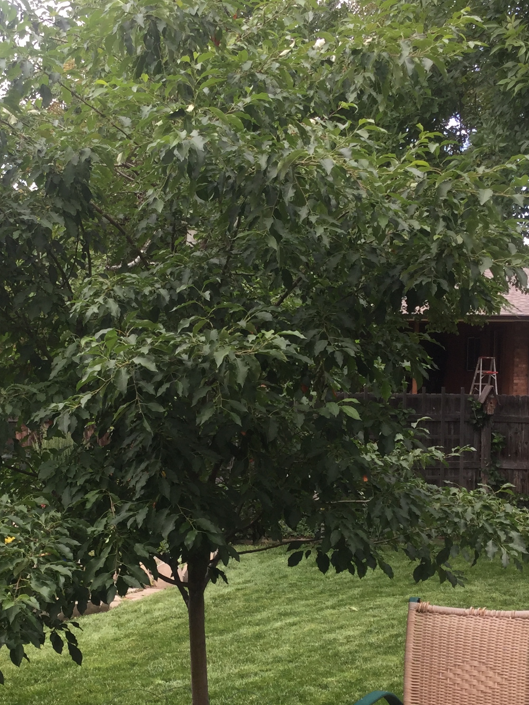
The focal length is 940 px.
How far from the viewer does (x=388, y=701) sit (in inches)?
171

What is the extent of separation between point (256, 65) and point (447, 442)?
32.6 ft

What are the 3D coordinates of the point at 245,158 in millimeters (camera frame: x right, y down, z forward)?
(-64, -623, 3109)

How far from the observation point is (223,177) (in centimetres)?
316

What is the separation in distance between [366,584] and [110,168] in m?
6.47

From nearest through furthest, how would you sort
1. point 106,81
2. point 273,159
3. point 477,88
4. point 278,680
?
point 273,159 → point 106,81 → point 278,680 → point 477,88

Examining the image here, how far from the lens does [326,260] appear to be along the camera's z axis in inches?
136

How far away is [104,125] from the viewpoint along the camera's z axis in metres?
3.85

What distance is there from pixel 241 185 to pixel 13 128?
1.02 m

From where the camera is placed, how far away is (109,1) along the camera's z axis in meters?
3.68

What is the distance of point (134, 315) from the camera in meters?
3.15

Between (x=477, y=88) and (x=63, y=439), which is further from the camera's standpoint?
(x=477, y=88)

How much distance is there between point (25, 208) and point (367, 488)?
70.6 inches

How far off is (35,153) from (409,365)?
1.67 meters

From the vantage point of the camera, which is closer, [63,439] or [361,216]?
[361,216]

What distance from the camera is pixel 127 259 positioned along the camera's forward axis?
13.6ft

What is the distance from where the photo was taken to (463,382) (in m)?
17.9

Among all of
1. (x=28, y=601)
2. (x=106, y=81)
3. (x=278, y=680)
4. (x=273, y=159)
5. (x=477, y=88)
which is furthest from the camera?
(x=477, y=88)

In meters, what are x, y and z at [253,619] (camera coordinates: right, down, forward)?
(-0.09, 2.34, 8.09)

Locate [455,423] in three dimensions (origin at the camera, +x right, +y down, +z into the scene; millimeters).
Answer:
(2568, 982, 12869)

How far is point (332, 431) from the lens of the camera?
3.55m

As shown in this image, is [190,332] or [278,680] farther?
[278,680]

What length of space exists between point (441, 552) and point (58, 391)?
5.61 ft
